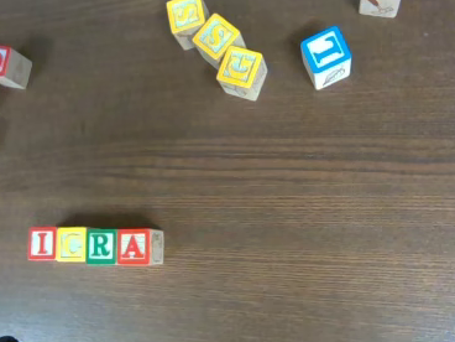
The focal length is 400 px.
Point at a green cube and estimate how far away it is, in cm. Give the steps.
Location: (102, 247)
Opposite edges: (102, 229), (102, 264)
Size in the image = 264 − 229 = 35 px
True size ≈ 3.0 cm
Distance = focal length × true size ÷ size in the image = 400 × 3.0 ÷ 35 = 34.3 cm
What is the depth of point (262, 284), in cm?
33.7
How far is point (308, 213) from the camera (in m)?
0.333
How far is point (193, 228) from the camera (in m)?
0.357
